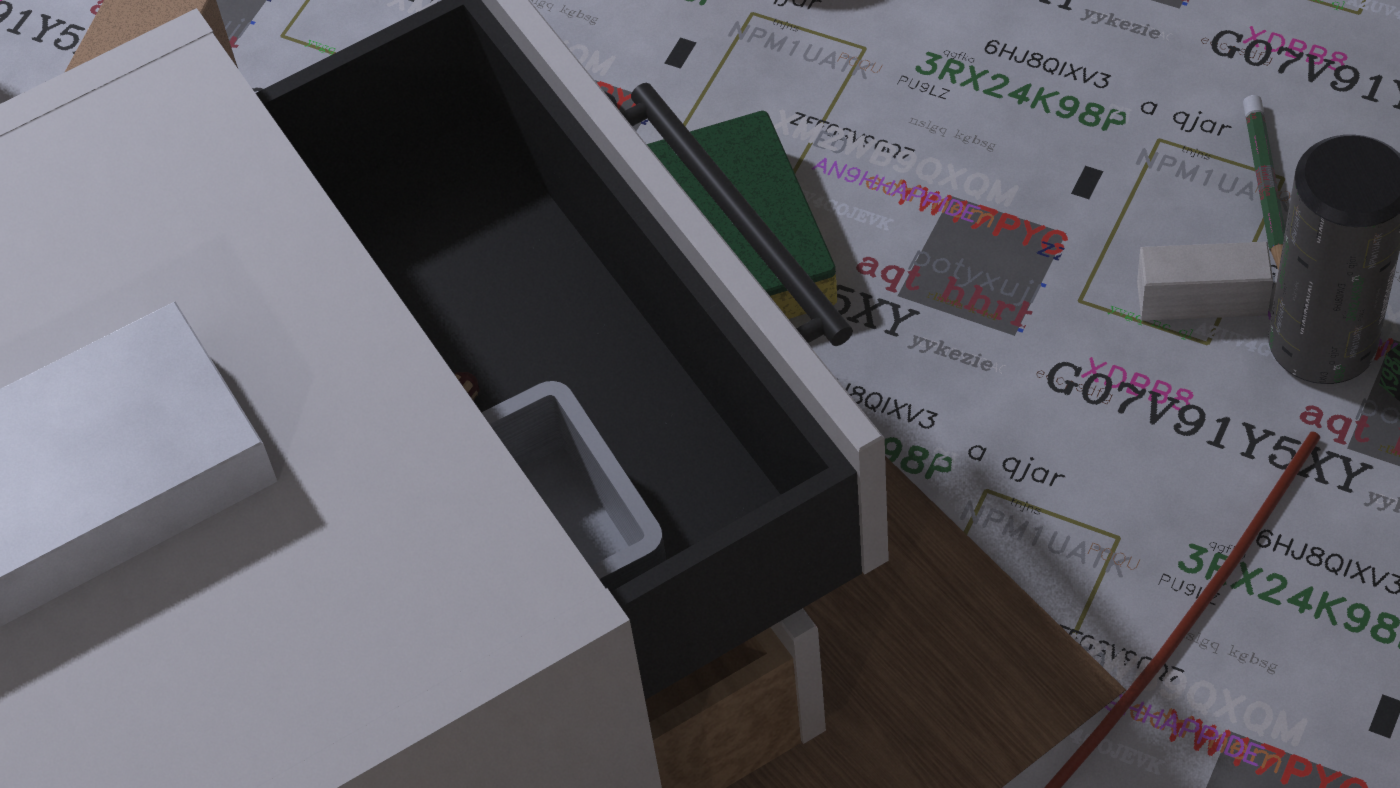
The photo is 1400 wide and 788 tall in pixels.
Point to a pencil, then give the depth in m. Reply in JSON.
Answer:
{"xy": [1265, 175], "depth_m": 1.408}

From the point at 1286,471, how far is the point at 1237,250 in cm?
11.7

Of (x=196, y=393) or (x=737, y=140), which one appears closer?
(x=196, y=393)

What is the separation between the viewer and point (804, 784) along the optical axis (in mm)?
1244

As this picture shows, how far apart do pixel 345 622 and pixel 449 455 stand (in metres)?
0.080

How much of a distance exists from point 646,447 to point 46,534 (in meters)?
0.279

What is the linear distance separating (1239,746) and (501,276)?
1.295 feet

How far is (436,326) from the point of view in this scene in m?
1.236

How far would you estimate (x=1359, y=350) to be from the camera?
1.321 m

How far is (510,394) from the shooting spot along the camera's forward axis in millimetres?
1212

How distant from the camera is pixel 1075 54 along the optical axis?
4.838ft

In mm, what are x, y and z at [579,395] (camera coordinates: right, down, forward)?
(-53, 1, 1209)

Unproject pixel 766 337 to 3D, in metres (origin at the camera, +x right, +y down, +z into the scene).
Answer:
(0.027, -0.023, 1.106)

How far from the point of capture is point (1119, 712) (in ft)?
4.091

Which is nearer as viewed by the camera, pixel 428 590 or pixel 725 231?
pixel 428 590

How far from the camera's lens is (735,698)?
1.170 m

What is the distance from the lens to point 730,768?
47.87 inches

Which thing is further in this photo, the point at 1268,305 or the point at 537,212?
the point at 1268,305
